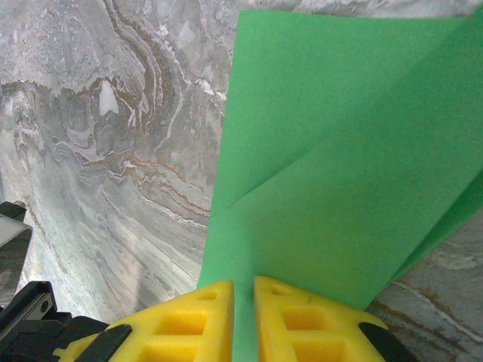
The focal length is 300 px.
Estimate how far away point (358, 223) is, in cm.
6.8
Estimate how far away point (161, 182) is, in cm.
12.7
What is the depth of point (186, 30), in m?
0.105
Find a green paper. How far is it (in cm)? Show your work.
Location: (351, 152)
Edges: (339, 300), (342, 18)
Size in the image = sqrt((342 - 339)^2 + (300 - 18)^2) = 282 px
Physical size ≈ 6.7 cm
Depth = focal length * physical size / size in the image = 300 * 6.7 / 282 = 7.1 cm
